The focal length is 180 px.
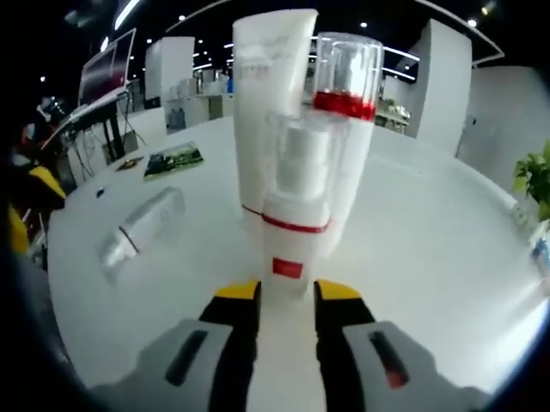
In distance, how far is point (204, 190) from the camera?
232 millimetres

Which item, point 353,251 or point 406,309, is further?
point 353,251

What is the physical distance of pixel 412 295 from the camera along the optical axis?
0.394 feet

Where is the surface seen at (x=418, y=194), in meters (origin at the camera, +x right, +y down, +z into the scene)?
(0.252, -0.015, 0.272)

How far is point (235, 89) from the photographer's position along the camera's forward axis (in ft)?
0.330

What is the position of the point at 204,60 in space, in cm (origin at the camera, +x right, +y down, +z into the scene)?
(-223.4, -399.3, 351.3)

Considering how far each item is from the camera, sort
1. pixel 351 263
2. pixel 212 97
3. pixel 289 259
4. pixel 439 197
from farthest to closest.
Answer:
pixel 212 97 → pixel 439 197 → pixel 351 263 → pixel 289 259

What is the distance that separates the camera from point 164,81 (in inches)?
101.32

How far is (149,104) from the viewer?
9.539 feet

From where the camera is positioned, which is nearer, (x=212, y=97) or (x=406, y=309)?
(x=406, y=309)

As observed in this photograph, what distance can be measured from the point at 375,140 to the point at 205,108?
3.487 meters

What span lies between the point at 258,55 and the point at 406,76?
5255mm

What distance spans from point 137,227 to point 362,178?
0.327 m

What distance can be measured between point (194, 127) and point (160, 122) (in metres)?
1.494

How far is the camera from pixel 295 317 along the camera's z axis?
0.366ft

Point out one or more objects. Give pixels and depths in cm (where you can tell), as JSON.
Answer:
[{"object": "small spray bottle", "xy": [293, 226], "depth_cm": 6.8}, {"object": "white tube", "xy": [265, 119], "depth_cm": 10.1}, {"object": "red-collared pump bottle", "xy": [351, 130], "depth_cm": 8.4}, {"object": "white table", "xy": [447, 249]}]

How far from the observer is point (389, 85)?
3297 millimetres

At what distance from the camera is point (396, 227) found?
19.7 centimetres
